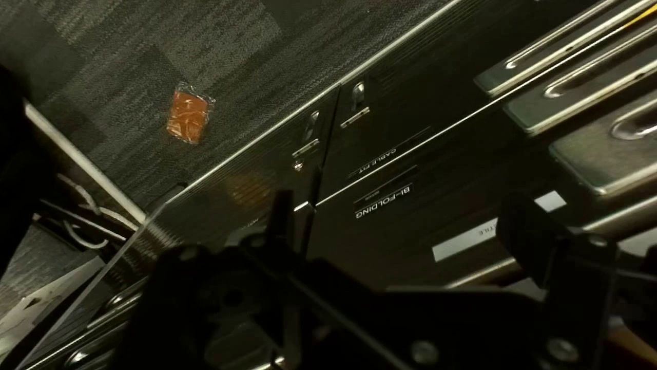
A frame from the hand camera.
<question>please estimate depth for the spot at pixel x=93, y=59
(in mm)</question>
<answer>1077mm</answer>
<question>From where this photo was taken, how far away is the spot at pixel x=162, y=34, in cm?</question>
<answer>103cm</answer>
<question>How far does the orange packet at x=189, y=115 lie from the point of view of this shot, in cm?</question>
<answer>113cm</answer>
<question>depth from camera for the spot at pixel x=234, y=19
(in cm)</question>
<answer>99cm</answer>
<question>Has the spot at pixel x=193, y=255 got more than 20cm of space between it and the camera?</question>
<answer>no</answer>
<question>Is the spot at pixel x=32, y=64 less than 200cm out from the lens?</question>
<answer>yes</answer>
